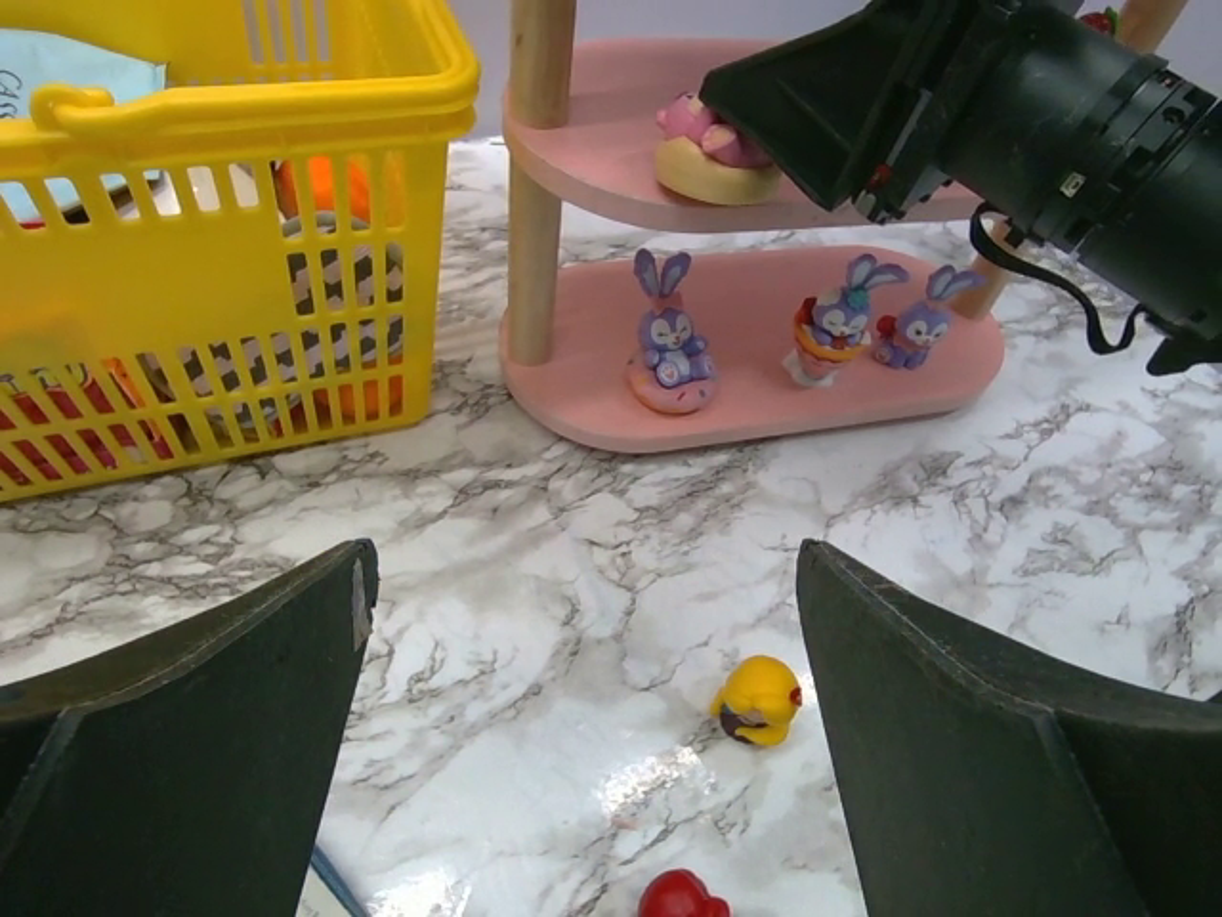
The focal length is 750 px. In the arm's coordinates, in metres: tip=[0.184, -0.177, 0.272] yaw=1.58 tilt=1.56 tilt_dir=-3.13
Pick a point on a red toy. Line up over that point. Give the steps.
Red toy: pixel (680, 883)
Where the gripper would land: (533, 858)
Offset right in the image: about 0.061 m
Offset up in the image: about -0.018 m
Image right, in the arm's axes = (cos(yaw), sin(yaw)) = (cos(1.58), sin(1.58)) = (-0.009, 1.000)
Image up, in the arm's axes = (-sin(yaw), cos(yaw)) = (-1.000, -0.009)
Move = offset right * image right + offset up * image up = 0.061 * (-0.009, 1.000) + (-0.018) * (-1.000, -0.009) = (0.017, 0.061) m
New position = tip + move = (0.184, -0.177) + (0.017, 0.061) = (0.201, -0.116) m
Distance to move = sqrt(0.017^2 + 0.061^2) = 0.063 m
Lined up already (within 0.02 m)? 0.063 >= 0.02, so no
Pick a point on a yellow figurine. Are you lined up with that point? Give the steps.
Yellow figurine: pixel (757, 702)
Where the gripper would land: (533, 858)
Offset right in the image: about 0.101 m
Offset up in the image: about 0.059 m
Image right, in the arm's axes = (cos(yaw), sin(yaw)) = (cos(1.58), sin(1.58)) = (-0.009, 1.000)
Image up, in the arm's axes = (-sin(yaw), cos(yaw)) = (-1.000, -0.009)
Move = offset right * image right + offset up * image up = 0.101 * (-0.009, 1.000) + 0.059 * (-1.000, -0.009) = (-0.060, 0.100) m
New position = tip + move = (0.184, -0.177) + (-0.060, 0.100) = (0.124, -0.077) m
Distance to move = sqrt((-0.060)^2 + 0.100^2) = 0.117 m
Lined up (within 0.02 m)? 0.117 >= 0.02, so no
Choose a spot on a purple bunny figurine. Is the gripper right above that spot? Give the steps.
Purple bunny figurine: pixel (909, 333)
Where the gripper would land: (533, 858)
Offset right in the image: about 0.236 m
Offset up in the image: about 0.323 m
Image right, in the arm's axes = (cos(yaw), sin(yaw)) = (cos(1.58), sin(1.58)) = (-0.009, 1.000)
Image up, in the arm's axes = (-sin(yaw), cos(yaw)) = (-1.000, -0.009)
Move = offset right * image right + offset up * image up = 0.236 * (-0.009, 1.000) + 0.323 * (-1.000, -0.009) = (-0.325, 0.233) m
New position = tip + move = (0.184, -0.177) + (-0.325, 0.233) = (-0.141, 0.056) m
Distance to move = sqrt((-0.325)^2 + 0.233^2) = 0.400 m
Lined up (within 0.02 m)? 0.400 >= 0.02, so no
